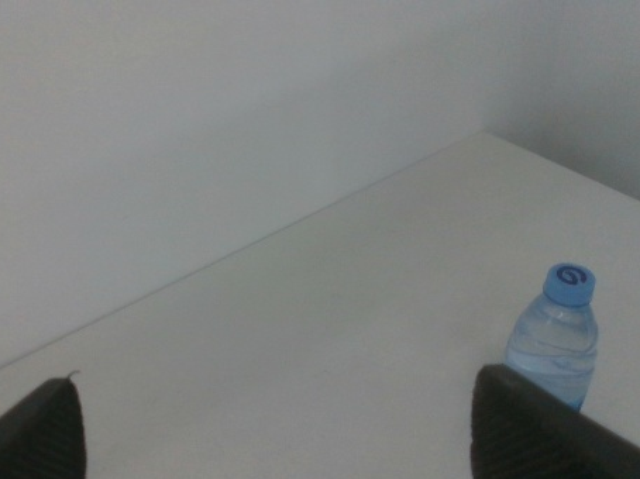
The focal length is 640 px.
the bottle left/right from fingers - Right: 20.8 cm
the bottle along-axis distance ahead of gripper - 30.2 cm
